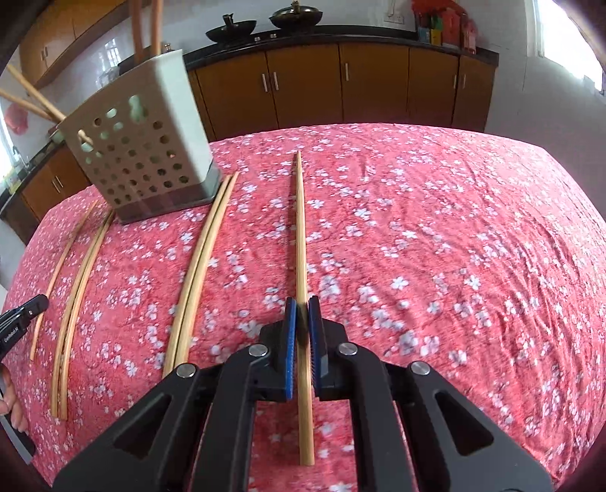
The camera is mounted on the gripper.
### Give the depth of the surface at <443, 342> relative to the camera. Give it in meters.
0.106

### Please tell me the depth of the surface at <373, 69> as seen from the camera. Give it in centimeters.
96.3

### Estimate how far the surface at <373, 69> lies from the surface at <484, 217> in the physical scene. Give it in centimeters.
125.6

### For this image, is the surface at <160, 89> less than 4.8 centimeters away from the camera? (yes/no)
No

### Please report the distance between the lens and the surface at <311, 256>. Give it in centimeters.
15.5

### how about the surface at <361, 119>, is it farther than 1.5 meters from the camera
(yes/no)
No

